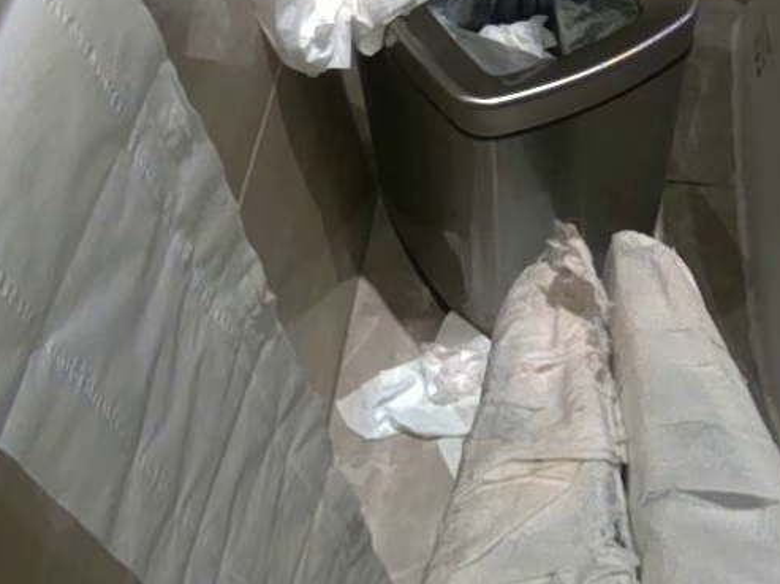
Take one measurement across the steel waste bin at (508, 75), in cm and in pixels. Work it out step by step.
True size ≈ 21.3 cm
Opposite edges: (367, 100), (693, 44)
Apparent size = √((693 - 367)² + (100 - 44)²) = 331 px
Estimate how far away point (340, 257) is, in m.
0.83
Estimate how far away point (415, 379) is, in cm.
83.6
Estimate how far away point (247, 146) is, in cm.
60.3
